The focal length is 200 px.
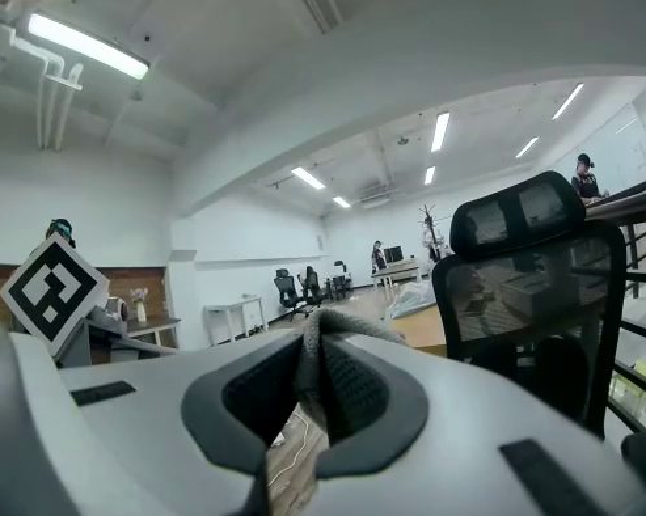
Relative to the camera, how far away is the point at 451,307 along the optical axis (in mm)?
531

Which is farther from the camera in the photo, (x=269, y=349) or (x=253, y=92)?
(x=253, y=92)

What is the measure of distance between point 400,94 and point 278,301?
14.389 feet

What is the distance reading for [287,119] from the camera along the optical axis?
157.4 centimetres

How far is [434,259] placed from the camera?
3204 mm

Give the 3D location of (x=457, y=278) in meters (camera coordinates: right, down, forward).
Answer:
(0.397, 0.068, 0.527)

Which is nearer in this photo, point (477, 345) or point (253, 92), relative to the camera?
point (477, 345)

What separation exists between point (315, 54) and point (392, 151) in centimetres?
293.0

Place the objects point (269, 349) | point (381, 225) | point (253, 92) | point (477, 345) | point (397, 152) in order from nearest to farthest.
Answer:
point (269, 349)
point (477, 345)
point (253, 92)
point (397, 152)
point (381, 225)

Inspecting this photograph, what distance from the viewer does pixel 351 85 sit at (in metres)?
1.306

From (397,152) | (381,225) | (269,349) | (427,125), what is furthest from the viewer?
(381,225)

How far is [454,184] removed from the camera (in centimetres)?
486.6

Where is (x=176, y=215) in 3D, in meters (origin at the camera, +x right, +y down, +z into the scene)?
(-2.107, -0.563, 2.378)

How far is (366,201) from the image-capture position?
5646 millimetres

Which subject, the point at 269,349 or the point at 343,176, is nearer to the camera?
the point at 269,349

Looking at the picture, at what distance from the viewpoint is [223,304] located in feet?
9.920

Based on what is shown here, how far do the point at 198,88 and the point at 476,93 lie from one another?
112.38 inches

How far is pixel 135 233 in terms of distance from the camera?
1951mm

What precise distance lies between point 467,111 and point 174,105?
4.543 metres

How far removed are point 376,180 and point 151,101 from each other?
16.755 feet

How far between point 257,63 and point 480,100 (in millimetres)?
3517

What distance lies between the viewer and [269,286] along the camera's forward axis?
4338 mm

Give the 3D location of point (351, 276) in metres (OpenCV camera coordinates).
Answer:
(0.896, 0.599, 6.152)
